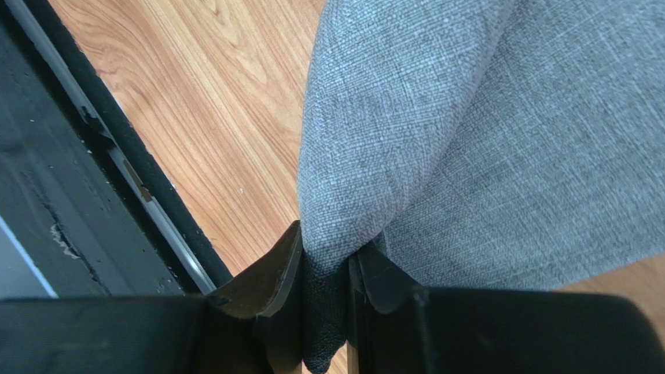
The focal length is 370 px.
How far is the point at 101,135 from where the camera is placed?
0.216m

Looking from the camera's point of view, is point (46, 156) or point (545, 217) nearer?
point (545, 217)

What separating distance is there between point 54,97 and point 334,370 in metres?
0.219

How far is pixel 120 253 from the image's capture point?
8.91 inches

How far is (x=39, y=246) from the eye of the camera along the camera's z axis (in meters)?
0.253

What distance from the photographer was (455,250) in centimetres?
14.4

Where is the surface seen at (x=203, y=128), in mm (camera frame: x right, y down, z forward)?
(-62, -28, 176)

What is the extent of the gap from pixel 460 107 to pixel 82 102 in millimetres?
211

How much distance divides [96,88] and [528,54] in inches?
8.37

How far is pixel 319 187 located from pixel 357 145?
18 millimetres

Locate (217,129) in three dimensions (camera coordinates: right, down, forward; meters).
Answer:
(-0.054, -0.027, 0.173)

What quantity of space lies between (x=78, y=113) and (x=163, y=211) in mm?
77

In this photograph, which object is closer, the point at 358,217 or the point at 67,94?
the point at 358,217

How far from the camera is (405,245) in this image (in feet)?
0.491

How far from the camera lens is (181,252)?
0.218 m

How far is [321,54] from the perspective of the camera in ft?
0.388

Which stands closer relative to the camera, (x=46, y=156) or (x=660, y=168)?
(x=660, y=168)

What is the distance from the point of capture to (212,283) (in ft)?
0.707

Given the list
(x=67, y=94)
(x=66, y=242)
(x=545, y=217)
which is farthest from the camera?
(x=66, y=242)

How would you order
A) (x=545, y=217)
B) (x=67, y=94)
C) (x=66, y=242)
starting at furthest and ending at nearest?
(x=66, y=242)
(x=67, y=94)
(x=545, y=217)

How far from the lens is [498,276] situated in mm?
140

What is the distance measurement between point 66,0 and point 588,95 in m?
0.234

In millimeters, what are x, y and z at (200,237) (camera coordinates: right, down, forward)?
(-74, 28, 207)
